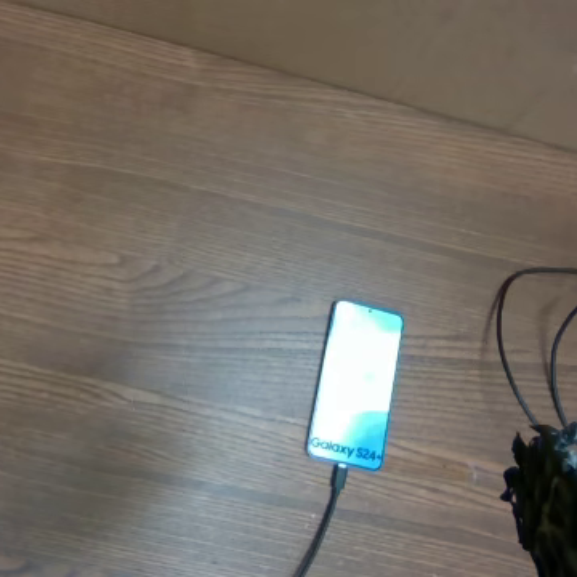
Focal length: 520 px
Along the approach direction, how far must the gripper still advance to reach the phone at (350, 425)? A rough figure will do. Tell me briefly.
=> Looks like 13 inches.
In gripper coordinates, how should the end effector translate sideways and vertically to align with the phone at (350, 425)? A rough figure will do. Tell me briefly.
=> Move 4 inches to the right and 11 inches down.
